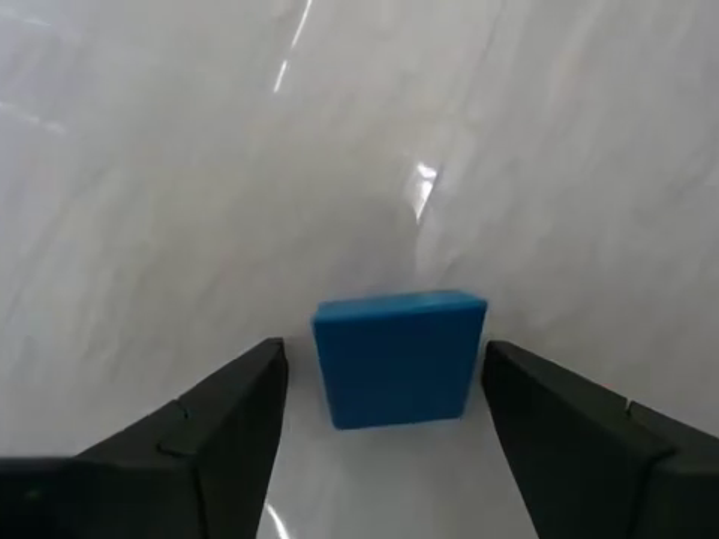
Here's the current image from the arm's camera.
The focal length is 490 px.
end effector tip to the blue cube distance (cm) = 2.6
